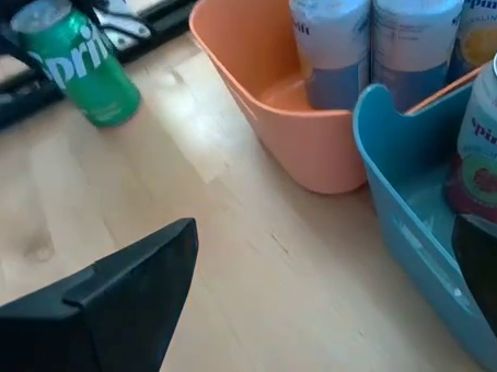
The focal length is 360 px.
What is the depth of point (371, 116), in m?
0.206
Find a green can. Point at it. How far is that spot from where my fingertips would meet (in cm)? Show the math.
Where the fingertips would meet: at (330, 236), depth: about 10.9 cm
Green can: at (64, 42), depth: about 31.7 cm
Forward = object depth - fingertip depth = 31.7 - 10.9 = 20.8 cm
Right of the fingertips: about -21.8 cm
Down from the fingertips: about -13.8 cm
Distance = sqrt(forward^2 + right^2 + down^2) = sqrt(20.8^2 + (-21.8)^2 + (-13.8)^2) = 33.1 cm
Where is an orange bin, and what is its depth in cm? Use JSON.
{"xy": [239, 20], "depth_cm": 30.9}
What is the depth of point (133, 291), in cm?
7.1
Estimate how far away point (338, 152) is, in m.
0.236
